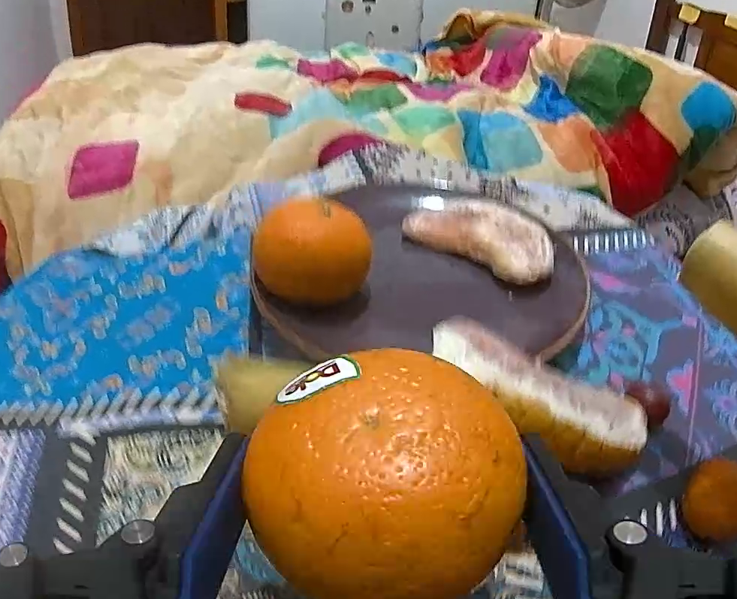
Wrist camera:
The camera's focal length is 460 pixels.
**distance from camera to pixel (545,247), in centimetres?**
26.0

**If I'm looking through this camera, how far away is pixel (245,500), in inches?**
3.7

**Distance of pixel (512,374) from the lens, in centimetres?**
16.1

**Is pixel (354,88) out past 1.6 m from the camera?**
no

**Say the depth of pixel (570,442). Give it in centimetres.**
14.9

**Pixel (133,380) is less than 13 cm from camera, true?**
no

